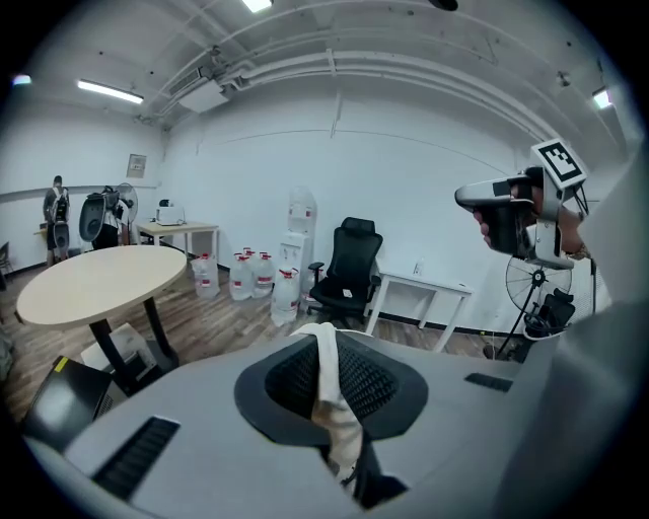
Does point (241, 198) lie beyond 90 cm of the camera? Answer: yes
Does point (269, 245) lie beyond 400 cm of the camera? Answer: no
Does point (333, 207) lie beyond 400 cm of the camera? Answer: no
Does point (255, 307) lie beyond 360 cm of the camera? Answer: no
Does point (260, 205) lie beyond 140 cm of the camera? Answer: yes
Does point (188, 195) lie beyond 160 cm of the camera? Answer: yes
